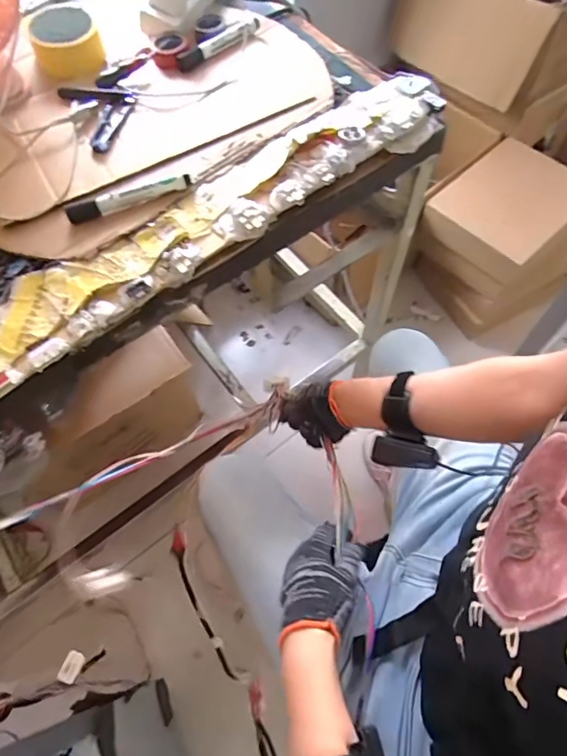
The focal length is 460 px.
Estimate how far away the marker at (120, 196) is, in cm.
48.6
